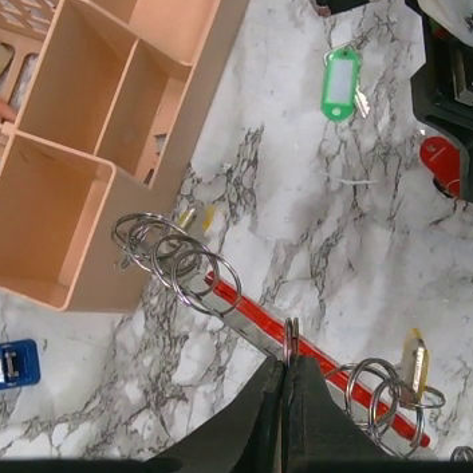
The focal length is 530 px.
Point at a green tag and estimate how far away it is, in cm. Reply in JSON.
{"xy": [343, 62], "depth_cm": 35.4}
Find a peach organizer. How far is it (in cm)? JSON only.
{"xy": [131, 48], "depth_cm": 30.5}
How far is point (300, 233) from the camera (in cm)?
35.5
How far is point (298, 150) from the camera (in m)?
0.357
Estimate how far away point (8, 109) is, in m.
0.363
